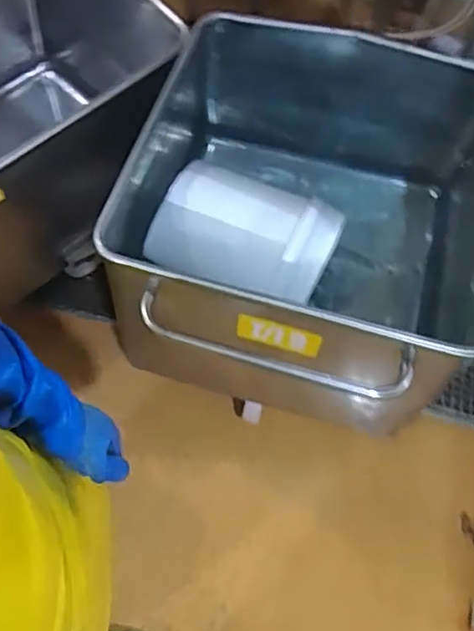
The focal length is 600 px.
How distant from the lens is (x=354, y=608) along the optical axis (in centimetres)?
134.2

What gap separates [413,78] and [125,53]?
0.80m

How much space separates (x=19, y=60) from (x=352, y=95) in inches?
38.66

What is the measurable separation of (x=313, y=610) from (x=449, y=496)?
1.382ft

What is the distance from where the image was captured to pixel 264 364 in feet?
2.98

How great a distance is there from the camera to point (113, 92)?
3.701ft

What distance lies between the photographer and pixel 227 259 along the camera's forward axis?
110.3cm

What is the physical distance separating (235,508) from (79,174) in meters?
0.84

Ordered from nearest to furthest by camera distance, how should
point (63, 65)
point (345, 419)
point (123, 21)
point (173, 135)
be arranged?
point (345, 419) < point (173, 135) < point (123, 21) < point (63, 65)

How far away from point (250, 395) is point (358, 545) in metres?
0.43

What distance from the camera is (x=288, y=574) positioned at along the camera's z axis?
1363 mm

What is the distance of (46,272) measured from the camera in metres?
1.46

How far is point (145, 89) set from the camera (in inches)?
46.01

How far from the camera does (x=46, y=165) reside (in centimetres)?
119.4

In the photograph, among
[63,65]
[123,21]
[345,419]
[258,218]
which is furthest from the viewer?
[63,65]

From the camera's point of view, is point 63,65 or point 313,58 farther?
point 63,65

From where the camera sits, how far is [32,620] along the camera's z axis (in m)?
0.35

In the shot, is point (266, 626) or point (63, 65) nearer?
point (266, 626)

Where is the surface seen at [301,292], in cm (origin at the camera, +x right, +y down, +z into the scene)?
(11.0, -4.3, 106.3)

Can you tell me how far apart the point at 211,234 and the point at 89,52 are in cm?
88.9

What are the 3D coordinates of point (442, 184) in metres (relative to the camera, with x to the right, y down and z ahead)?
(0.468, -0.305, 1.403)

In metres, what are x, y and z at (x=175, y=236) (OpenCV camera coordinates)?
(-0.119, -0.152, 1.118)
